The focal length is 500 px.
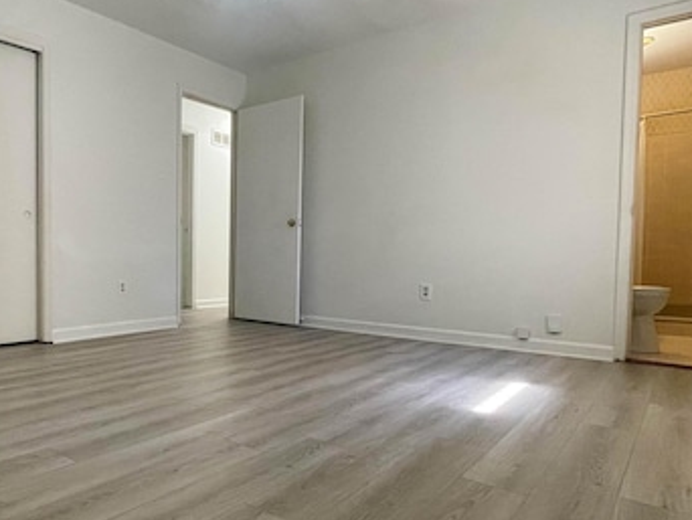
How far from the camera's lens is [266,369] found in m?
2.83

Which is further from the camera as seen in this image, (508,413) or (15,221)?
(15,221)

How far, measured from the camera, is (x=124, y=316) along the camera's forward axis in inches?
153

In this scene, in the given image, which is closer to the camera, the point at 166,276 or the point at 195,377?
the point at 195,377

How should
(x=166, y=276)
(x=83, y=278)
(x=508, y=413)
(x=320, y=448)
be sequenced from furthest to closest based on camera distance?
(x=166, y=276) → (x=83, y=278) → (x=508, y=413) → (x=320, y=448)

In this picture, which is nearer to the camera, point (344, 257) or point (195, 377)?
point (195, 377)

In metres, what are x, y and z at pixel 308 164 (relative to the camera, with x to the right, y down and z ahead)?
(-0.41, -0.87, 4.71)

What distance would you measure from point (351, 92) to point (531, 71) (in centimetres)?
137

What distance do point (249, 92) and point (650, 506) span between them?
465 centimetres

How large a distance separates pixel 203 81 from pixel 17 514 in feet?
14.1

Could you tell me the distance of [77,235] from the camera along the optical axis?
350 centimetres

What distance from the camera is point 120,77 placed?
151 inches

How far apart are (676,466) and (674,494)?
0.26m

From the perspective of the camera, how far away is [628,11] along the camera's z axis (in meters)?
3.67

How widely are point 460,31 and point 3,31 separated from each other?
3249 mm

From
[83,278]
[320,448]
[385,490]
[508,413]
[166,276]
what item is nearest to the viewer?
[385,490]

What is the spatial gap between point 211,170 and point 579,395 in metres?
4.90

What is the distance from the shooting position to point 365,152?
445cm

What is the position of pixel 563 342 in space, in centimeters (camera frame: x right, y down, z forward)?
(136, 56, 374)

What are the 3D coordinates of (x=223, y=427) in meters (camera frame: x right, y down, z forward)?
(-0.47, 0.63, 1.79)

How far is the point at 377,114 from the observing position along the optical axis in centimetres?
440

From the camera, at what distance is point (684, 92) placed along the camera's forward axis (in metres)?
5.83

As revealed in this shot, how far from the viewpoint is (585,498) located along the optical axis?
1501 millimetres
